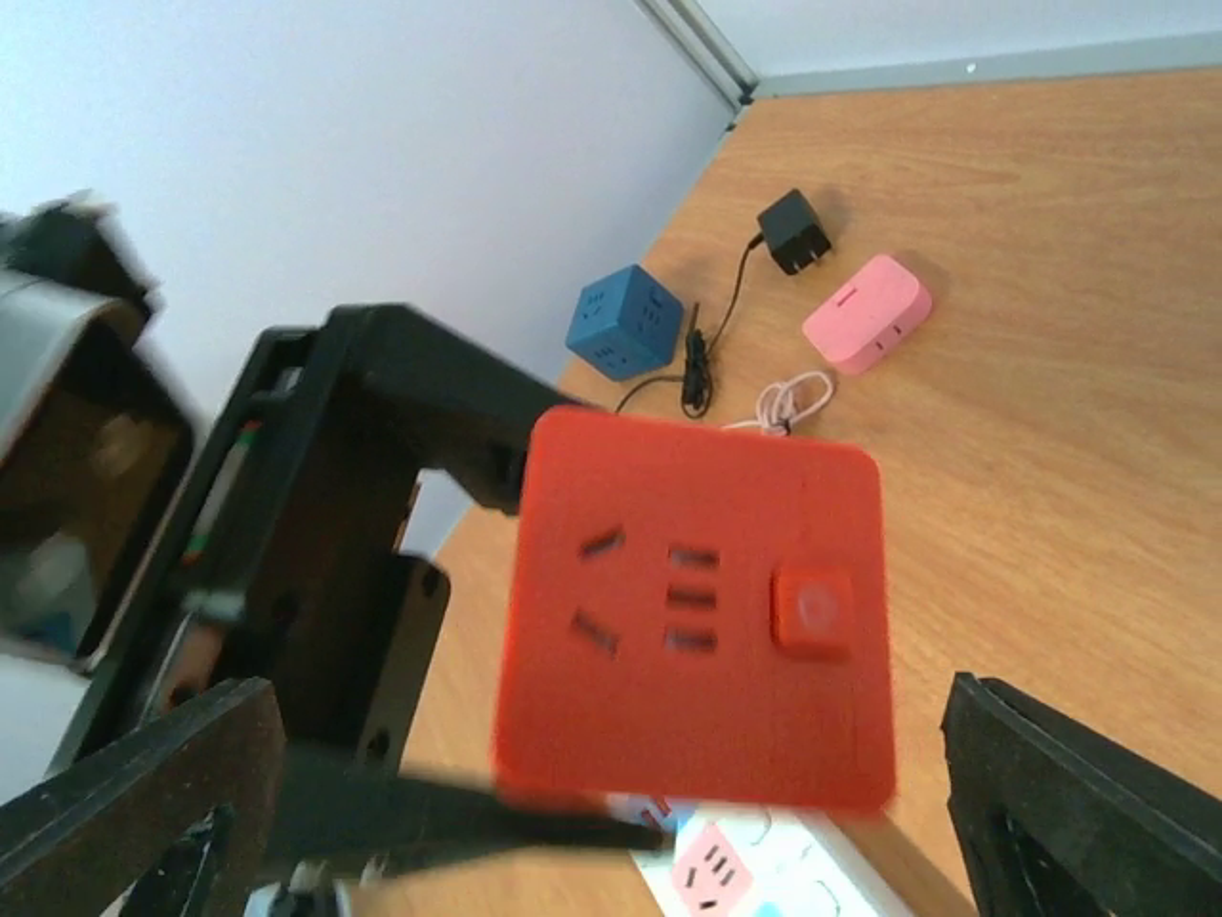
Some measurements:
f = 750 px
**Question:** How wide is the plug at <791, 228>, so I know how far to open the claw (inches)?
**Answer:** 1.4 inches

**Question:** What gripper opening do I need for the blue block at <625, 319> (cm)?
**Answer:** 8.7 centimeters

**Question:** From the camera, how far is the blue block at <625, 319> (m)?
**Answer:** 0.542 meters

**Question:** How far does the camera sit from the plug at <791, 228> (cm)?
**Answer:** 49.5 centimeters

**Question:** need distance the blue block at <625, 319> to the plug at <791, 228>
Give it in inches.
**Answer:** 5.1 inches

